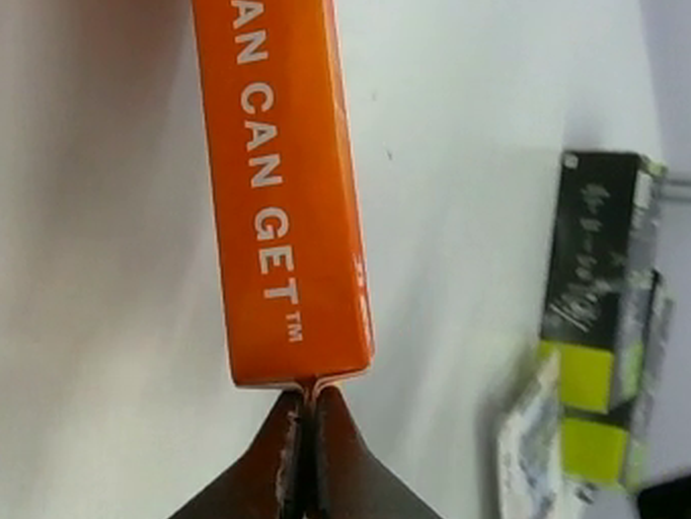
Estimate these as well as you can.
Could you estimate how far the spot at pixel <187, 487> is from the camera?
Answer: 26.5 cm.
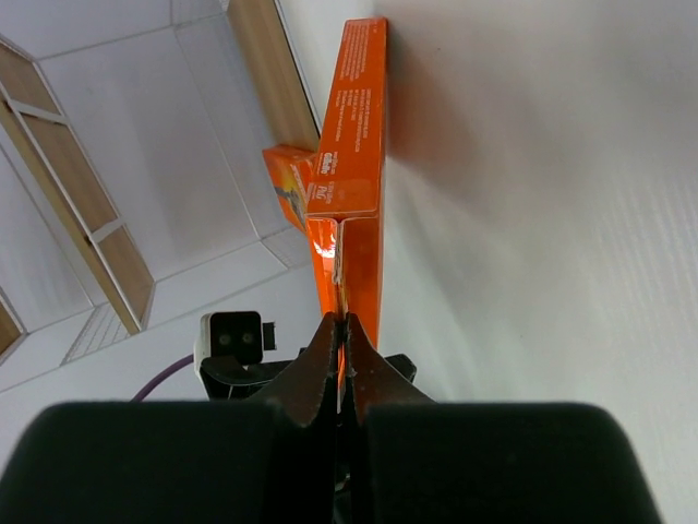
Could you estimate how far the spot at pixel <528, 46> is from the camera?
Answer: 16.7 cm.
